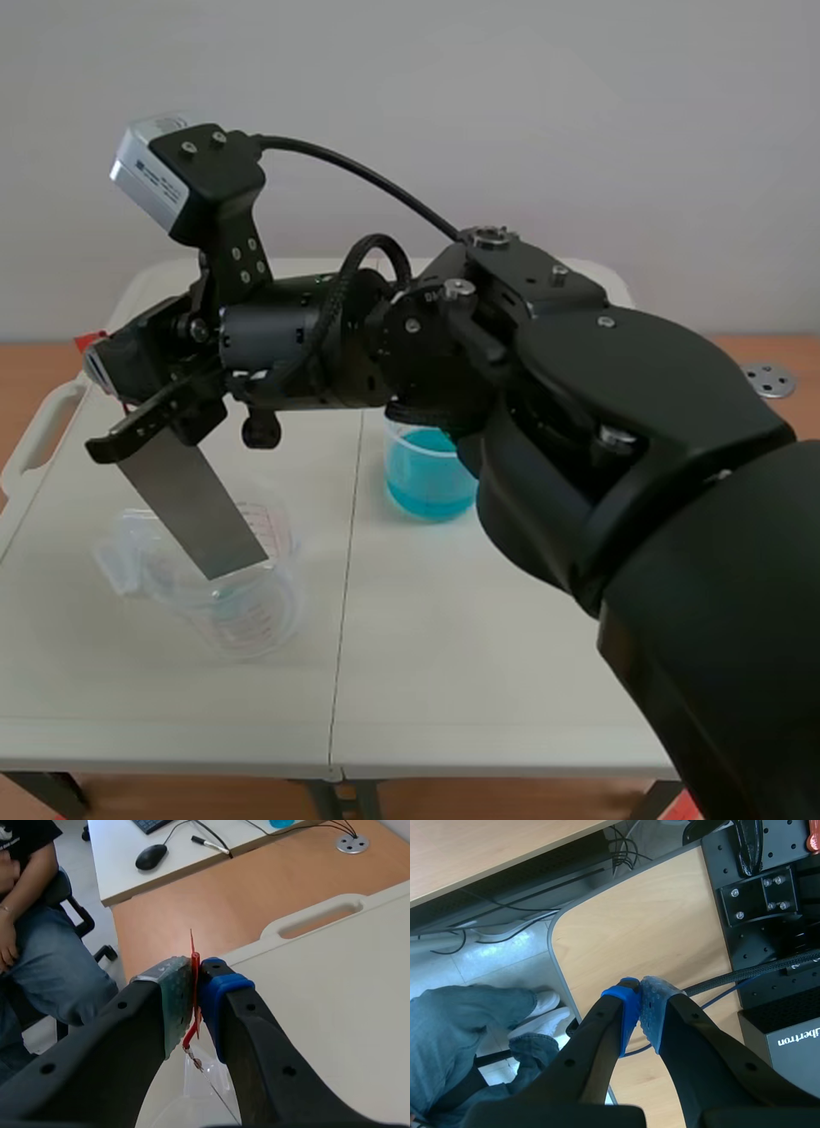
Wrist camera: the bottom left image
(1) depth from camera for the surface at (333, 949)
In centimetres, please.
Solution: The depth is 33.0 centimetres.
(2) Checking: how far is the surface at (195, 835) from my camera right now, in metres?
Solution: 0.880 metres.
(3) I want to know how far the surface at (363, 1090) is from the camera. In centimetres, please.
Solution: It's roughly 25.3 centimetres from the lens.
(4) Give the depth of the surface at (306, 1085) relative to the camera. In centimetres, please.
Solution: Its depth is about 6.0 centimetres.
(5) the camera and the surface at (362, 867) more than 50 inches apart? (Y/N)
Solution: N
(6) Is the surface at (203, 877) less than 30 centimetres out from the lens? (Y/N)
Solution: N
